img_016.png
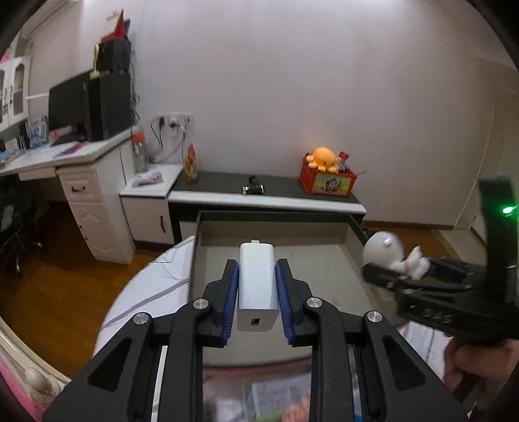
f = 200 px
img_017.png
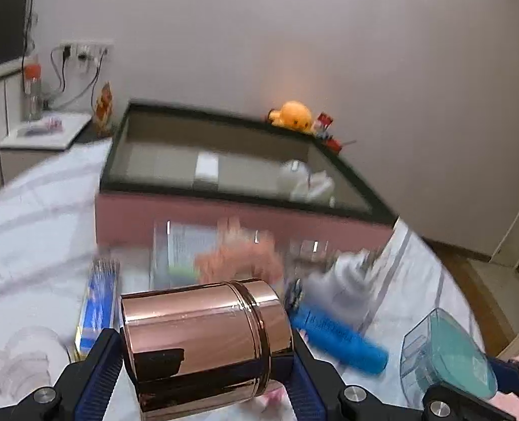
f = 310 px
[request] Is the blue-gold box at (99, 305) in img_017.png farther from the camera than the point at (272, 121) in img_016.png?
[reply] no
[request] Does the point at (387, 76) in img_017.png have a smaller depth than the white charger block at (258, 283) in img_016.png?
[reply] no
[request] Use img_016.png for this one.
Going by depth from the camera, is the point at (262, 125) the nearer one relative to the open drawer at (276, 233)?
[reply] no
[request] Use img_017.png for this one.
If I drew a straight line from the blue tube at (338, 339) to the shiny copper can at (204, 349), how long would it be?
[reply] 15.1 cm
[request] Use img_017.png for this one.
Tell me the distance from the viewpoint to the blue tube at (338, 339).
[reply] 20.5 cm
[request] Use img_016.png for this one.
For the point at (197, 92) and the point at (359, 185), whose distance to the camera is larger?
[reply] the point at (359, 185)
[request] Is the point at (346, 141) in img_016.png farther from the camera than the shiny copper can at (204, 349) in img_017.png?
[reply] yes
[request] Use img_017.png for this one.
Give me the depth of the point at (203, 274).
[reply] 17.0 cm
